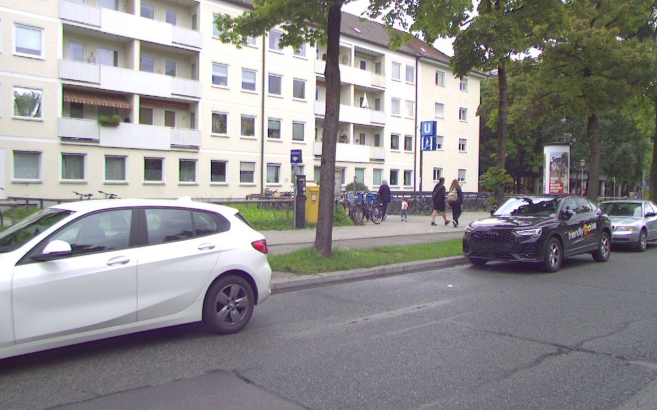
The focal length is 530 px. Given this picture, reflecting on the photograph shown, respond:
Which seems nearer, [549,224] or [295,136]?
[549,224]

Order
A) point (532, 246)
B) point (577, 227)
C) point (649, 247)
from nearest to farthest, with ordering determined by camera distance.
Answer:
point (532, 246) < point (577, 227) < point (649, 247)

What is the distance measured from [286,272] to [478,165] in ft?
159

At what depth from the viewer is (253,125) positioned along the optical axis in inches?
1380

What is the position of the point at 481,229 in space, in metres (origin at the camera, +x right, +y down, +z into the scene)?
(3.17, 0.50, 11.26)

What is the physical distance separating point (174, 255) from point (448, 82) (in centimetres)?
4828

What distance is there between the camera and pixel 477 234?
11241mm

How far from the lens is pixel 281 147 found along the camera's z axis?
36.4m

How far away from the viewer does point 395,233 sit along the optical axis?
16.1m

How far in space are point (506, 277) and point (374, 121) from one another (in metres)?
36.0

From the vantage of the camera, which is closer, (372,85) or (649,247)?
(649,247)

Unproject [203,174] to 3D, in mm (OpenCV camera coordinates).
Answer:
(-7585, -1779, 32103)

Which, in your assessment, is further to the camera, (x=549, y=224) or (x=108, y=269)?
(x=549, y=224)

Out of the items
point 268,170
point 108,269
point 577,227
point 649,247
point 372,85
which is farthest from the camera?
point 372,85

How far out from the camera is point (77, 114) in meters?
28.0

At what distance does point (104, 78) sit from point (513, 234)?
23.9 meters

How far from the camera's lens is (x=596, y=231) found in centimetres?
1218

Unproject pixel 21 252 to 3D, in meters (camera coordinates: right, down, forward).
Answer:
(-2.63, 0.39, 4.47)

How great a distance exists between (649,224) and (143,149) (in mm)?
24082

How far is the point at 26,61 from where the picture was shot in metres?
24.9

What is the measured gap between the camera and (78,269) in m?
4.69

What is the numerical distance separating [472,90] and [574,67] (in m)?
34.1

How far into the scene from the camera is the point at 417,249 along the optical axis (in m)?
13.0
